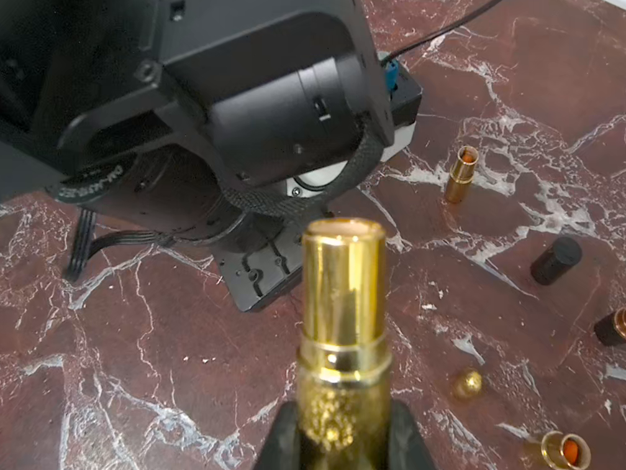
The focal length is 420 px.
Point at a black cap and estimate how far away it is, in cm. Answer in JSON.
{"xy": [559, 258], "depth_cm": 29.8}
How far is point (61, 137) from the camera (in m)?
0.118
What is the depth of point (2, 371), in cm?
32.6
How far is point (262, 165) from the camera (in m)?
0.139
